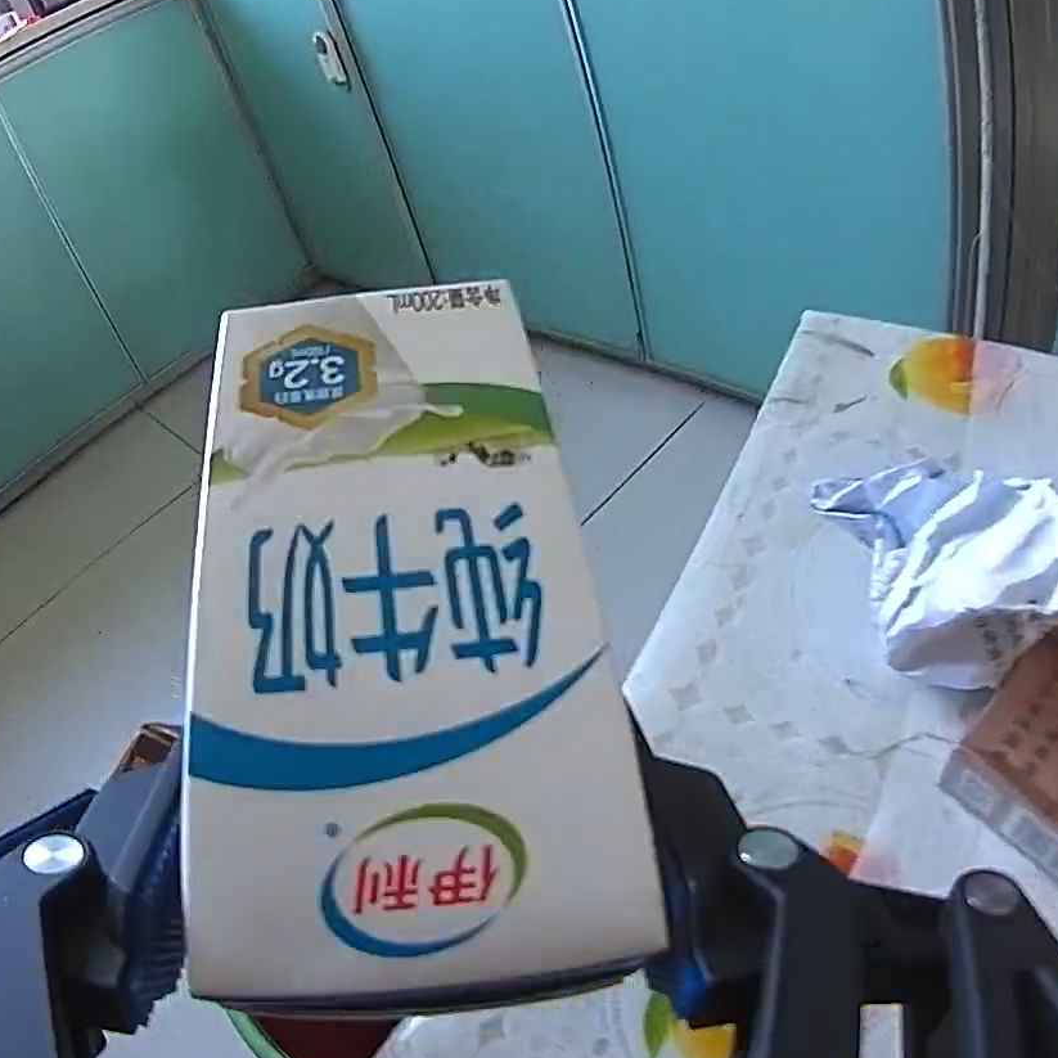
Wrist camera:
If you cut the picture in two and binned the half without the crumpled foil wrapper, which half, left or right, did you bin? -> left
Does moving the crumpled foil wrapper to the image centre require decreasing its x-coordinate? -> yes
